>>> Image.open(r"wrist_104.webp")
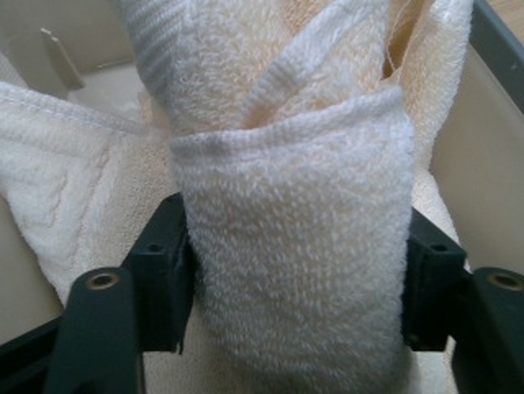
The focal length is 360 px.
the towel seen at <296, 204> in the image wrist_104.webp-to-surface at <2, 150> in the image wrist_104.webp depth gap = 1.6 inches
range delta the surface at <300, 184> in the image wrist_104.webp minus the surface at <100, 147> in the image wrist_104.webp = -1.9 inches
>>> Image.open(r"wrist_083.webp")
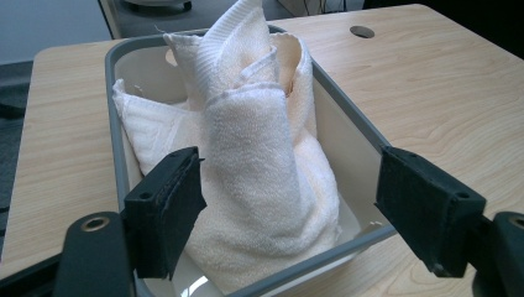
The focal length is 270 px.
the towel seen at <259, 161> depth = 6.6 inches
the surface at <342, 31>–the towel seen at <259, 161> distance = 17.7 inches
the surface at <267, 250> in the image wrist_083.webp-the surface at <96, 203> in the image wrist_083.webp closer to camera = the surface at <267, 250> in the image wrist_083.webp
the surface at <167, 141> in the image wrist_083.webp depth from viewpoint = 8.3 inches
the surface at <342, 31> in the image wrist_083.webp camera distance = 20.4 inches
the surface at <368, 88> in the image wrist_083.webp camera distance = 16.0 inches
